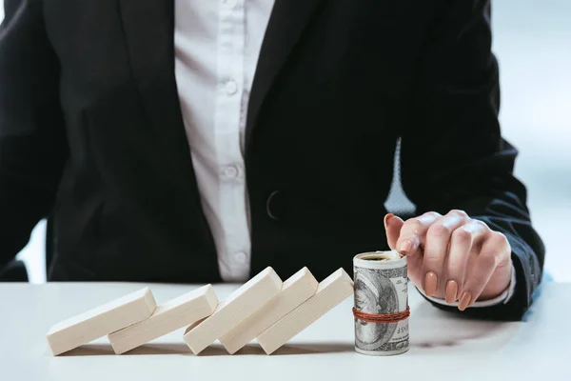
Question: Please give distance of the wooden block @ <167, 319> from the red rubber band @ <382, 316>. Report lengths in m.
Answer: about 0.140 meters

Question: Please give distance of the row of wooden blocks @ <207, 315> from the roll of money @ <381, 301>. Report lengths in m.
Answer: about 0.113 meters

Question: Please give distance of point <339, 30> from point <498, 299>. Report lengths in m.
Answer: about 0.264 meters

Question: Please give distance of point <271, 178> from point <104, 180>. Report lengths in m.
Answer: about 0.146 meters

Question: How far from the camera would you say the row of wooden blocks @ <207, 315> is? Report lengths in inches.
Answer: about 32.5 inches

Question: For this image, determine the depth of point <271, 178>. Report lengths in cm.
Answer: about 102.2 centimeters

